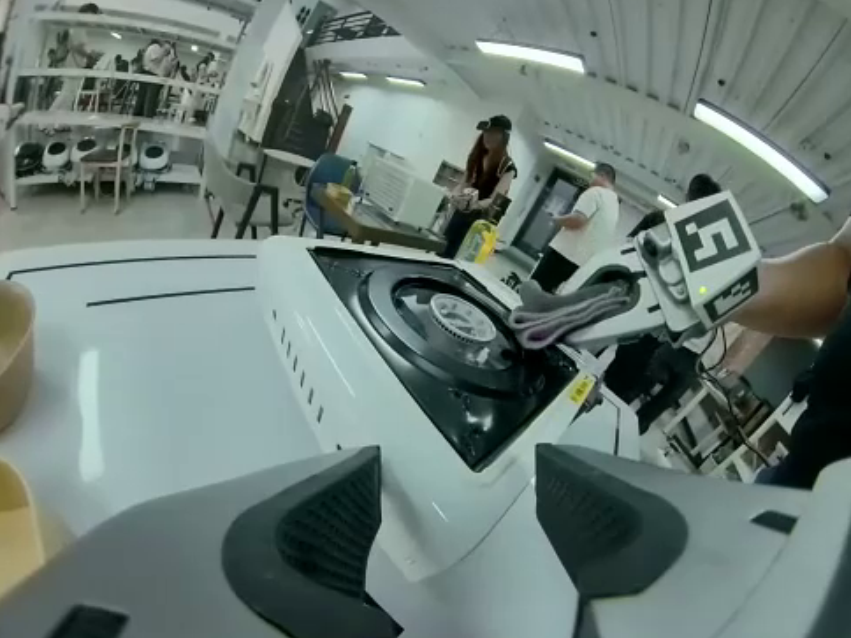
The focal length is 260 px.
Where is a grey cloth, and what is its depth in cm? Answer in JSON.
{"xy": [544, 319], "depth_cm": 24.5}
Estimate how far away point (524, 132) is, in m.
4.276
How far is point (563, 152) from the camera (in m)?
4.263
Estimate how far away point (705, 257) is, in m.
0.162
